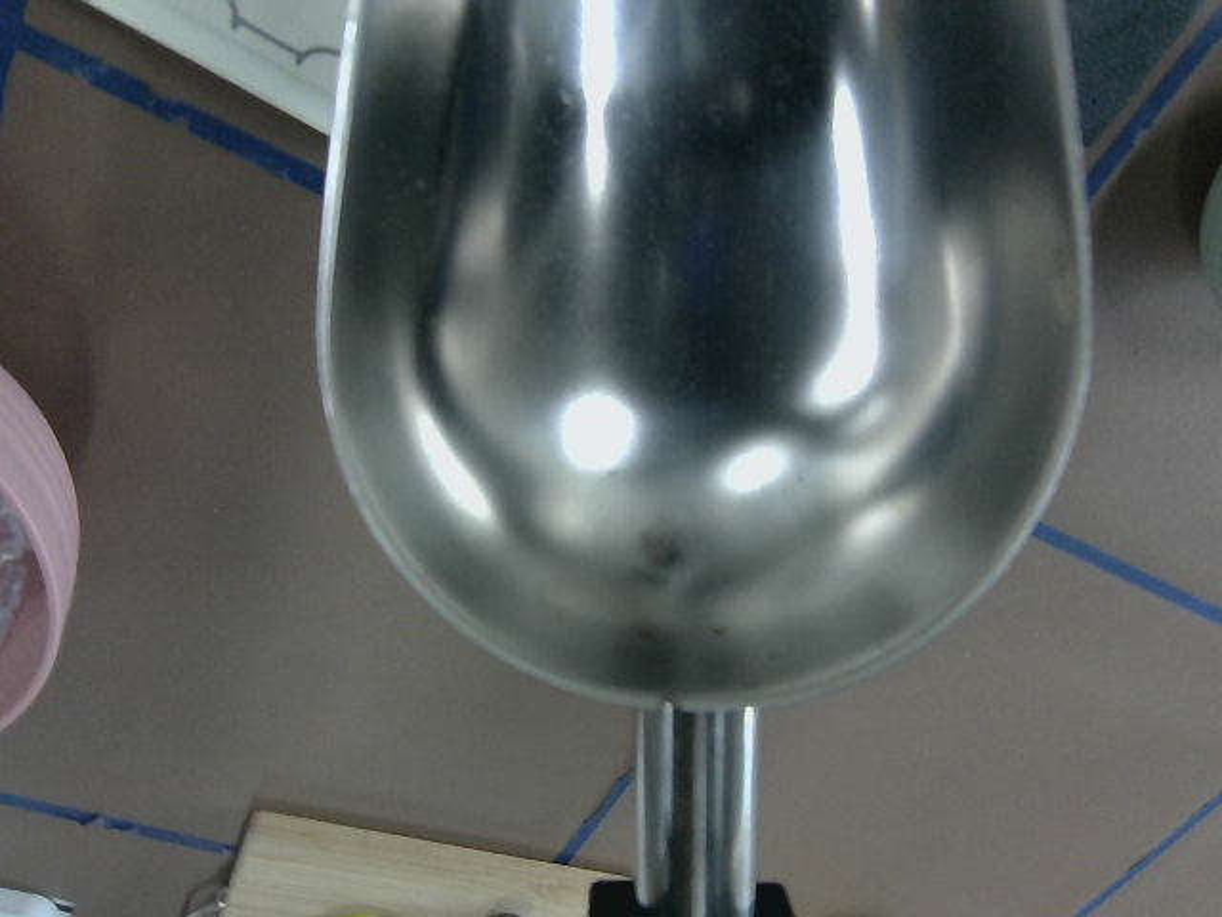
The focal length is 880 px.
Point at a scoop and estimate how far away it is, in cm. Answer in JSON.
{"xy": [701, 314], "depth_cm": 12.5}
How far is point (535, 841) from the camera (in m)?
0.55
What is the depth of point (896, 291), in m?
0.13
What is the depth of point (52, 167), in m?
0.33
